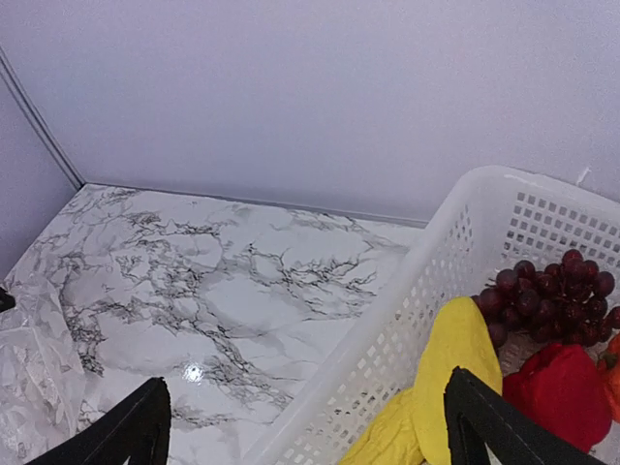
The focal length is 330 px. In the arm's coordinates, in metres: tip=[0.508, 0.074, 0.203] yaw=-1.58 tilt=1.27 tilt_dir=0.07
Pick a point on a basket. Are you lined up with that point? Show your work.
Basket: at (502, 215)
Going straight down, the gripper lands at: (356, 453)
Offset right in the image ≈ 0.160 m
Offset up in the image ≈ 0.171 m
Image right, in the arm's axes = (cos(yaw), sin(yaw)) = (cos(-1.58), sin(-1.58)) = (-0.009, -1.000)
Image up, in the arm's axes = (-sin(yaw), cos(yaw)) = (1.000, -0.009)
Move = offset right × image right + offset up × image up = 0.160 × (-0.009, -1.000) + 0.171 × (1.000, -0.009) = (0.170, -0.162) m
Target = tip + move = (0.508, 0.074) + (0.170, -0.162) = (0.678, -0.088) m
Length of the move = √(0.170² + (-0.162)²) = 0.235 m
Lined up (within 0.02 m)? 0.235 ≥ 0.02, so no
